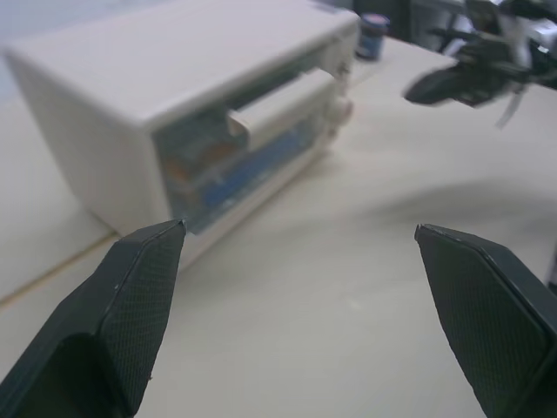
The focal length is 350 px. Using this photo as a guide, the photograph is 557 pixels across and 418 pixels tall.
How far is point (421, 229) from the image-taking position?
102 millimetres

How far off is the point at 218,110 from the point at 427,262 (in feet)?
0.725

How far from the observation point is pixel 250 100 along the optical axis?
29.1cm

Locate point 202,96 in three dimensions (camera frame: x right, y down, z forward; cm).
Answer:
(-5.2, -7.8, 23.3)

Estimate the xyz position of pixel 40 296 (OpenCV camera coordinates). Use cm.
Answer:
(-23.0, 8.4, 32.8)

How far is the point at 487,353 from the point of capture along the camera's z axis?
0.069 meters

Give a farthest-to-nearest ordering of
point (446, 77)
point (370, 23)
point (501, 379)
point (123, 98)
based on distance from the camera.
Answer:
point (370, 23) > point (446, 77) > point (123, 98) > point (501, 379)

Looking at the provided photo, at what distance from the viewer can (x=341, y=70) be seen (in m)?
0.390

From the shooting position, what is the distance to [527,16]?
31.0cm

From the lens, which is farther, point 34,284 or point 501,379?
point 34,284

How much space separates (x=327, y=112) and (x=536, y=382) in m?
0.391

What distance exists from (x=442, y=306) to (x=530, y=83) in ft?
1.109

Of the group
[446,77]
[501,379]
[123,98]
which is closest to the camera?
[501,379]

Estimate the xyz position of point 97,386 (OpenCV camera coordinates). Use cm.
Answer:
(-3.2, 3.2, 6.1)

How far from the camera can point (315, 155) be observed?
1.471ft

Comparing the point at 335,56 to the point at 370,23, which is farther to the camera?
the point at 370,23

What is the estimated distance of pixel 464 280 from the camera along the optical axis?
7.8cm

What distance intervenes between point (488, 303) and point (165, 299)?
0.239 feet

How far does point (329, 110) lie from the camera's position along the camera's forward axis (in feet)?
1.368

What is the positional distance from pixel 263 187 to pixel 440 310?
1.014 feet

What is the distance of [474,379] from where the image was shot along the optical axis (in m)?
0.074

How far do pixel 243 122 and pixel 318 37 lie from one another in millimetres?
118

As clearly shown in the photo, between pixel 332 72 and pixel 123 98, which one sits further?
pixel 332 72
